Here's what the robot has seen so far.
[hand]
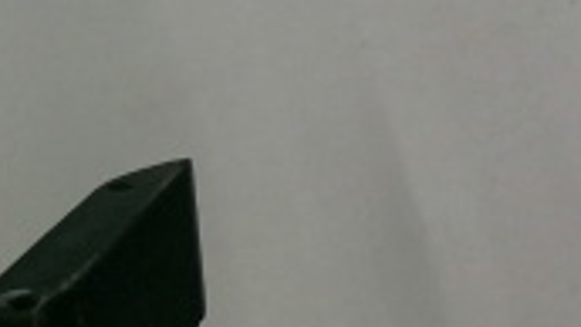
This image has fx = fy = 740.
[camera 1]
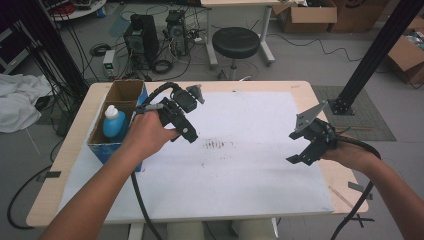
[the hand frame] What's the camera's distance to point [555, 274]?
8.5 in
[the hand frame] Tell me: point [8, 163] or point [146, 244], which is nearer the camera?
point [146, 244]
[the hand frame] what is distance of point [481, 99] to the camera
9.0 in
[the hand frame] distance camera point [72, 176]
9.4 in
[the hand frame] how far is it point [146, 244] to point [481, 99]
6.4 in
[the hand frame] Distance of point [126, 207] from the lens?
3.4 in
